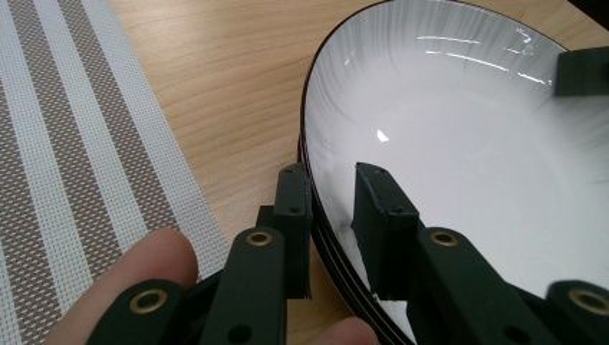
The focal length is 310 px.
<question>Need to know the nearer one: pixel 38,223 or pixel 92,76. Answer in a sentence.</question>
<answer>Pixel 38,223 is closer to the camera.</answer>
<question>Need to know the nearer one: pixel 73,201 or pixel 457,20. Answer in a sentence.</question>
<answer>Pixel 73,201 is closer to the camera.</answer>
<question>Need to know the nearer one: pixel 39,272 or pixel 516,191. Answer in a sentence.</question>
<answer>Pixel 39,272 is closer to the camera.</answer>
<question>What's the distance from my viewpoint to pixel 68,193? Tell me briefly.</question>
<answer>Maybe 12.6 centimetres.</answer>
